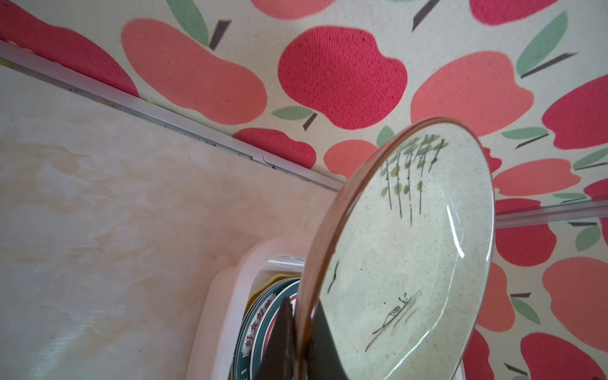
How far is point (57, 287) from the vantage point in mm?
221

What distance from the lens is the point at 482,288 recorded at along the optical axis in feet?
0.534

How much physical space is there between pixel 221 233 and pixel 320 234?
0.288 m

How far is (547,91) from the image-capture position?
0.288 meters

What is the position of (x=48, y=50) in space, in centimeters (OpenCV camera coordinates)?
(-32.5, -16.5, 27.4)

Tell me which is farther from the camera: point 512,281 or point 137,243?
point 512,281

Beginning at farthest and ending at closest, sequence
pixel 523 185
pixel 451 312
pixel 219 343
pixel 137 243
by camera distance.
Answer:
pixel 523 185, pixel 137 243, pixel 451 312, pixel 219 343

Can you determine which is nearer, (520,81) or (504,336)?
(520,81)

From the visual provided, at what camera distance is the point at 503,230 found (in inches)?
26.14

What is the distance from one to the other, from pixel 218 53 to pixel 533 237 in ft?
2.929

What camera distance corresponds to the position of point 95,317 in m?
0.230

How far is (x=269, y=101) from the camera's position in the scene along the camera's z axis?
32.9 cm

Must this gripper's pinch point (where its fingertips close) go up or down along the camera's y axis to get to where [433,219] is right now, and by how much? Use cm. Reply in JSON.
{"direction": "up", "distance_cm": 2.7}

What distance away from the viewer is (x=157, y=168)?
12.07 inches

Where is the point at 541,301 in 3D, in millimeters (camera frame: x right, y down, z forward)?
(639, 287, 563)

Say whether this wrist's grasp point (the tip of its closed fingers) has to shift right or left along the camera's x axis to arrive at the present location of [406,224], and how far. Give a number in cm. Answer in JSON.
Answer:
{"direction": "right", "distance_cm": 7.2}

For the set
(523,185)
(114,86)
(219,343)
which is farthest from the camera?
(523,185)

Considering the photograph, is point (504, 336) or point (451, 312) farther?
point (504, 336)

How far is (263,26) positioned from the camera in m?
0.236

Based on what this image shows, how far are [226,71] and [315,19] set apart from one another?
0.438ft

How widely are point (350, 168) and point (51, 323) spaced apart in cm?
48.7

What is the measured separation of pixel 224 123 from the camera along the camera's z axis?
0.380 metres

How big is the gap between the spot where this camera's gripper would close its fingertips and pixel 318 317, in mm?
18

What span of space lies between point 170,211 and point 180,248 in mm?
50

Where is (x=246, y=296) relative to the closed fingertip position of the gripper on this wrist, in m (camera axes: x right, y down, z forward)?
(-0.040, 0.026, 0.063)

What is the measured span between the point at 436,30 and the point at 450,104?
124 mm

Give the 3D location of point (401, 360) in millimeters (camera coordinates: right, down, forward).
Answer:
(74, 121, 157)
